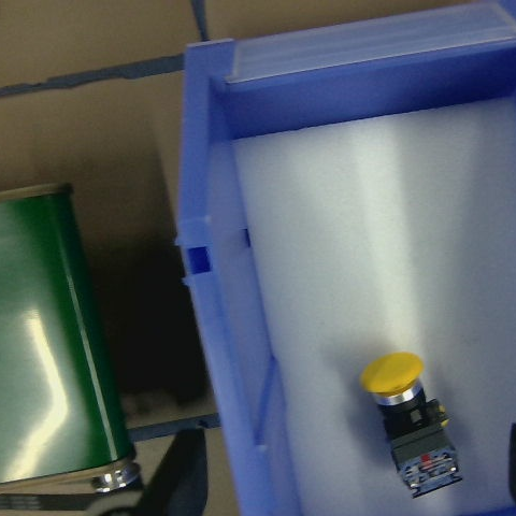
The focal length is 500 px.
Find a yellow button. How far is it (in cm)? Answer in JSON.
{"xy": [391, 373], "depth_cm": 28.8}
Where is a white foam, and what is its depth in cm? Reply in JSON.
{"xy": [393, 231], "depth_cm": 30.4}
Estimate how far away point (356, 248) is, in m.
0.30
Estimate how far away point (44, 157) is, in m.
0.33
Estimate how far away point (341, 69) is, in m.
0.26
